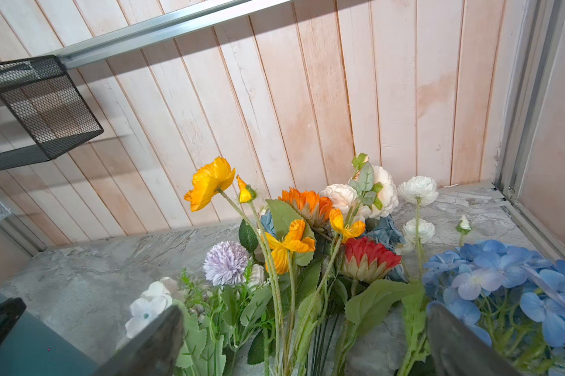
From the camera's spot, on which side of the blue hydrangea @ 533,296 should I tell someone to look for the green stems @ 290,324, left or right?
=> left
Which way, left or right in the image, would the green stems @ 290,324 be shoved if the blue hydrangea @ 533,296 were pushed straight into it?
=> left
